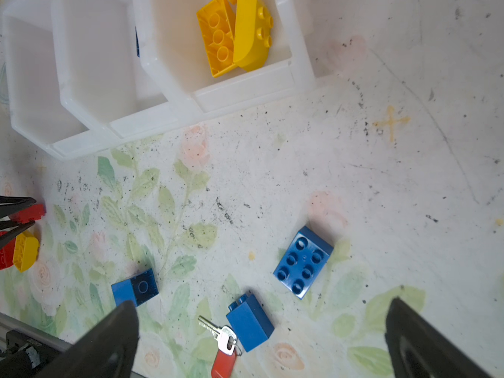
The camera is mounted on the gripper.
> Would a line sliding down from the top of the photo reach the studded blue lego at (309, 251) before the key tag at (224, 361)?
yes
> If the picture were gradually cropped from its left side, which of the key tag at (224, 361) or the studded blue lego at (309, 251) would survive longer?
the studded blue lego
> If a sheet were pulled sideways across the picture so it covered the studded blue lego at (309, 251) before the key tag at (224, 361), which side would it come from, left or right?
right
